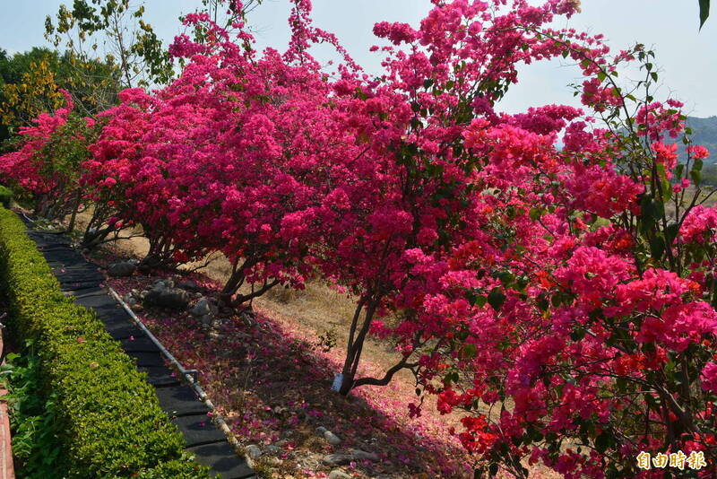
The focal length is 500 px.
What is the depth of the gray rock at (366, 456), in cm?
506.6
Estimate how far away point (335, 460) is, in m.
4.82
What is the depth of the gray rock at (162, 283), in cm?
843.8
